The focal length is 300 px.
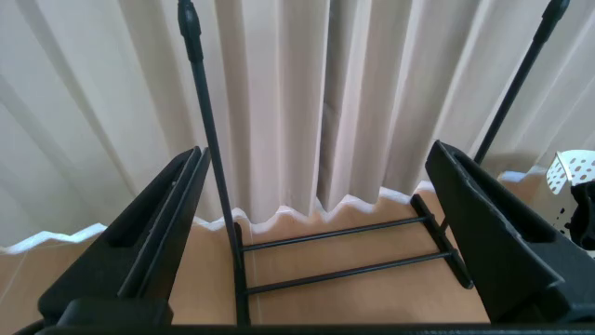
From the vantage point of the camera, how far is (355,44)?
2.635ft

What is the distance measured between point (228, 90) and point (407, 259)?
0.842 metres

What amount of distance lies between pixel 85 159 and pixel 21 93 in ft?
0.787

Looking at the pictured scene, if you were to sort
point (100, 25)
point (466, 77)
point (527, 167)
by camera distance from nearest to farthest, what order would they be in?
point (100, 25), point (466, 77), point (527, 167)

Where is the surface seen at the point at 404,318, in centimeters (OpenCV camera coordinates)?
(34.6, 47.5, 93.9)

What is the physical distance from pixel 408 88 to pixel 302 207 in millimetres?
579

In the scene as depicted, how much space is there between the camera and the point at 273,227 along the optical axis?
1223mm

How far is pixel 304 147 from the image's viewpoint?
1.008m

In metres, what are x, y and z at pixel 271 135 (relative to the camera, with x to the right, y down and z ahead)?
(-0.076, -0.102, 0.982)

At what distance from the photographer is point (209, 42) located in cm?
75.8

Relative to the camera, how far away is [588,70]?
104.8cm

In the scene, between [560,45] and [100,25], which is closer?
[100,25]

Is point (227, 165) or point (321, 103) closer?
point (321, 103)

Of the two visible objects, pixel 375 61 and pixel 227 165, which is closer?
pixel 375 61

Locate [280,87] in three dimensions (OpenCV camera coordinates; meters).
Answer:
(-0.042, -0.233, 0.896)

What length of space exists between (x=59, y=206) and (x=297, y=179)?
851 mm

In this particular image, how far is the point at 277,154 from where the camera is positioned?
1060 millimetres

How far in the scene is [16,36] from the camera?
68.3 centimetres

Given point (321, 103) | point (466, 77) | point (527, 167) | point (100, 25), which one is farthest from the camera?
point (527, 167)

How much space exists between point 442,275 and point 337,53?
834mm

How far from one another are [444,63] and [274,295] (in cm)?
91.2

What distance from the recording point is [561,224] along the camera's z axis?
0.913 metres

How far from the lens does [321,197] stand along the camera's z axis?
119.4 centimetres
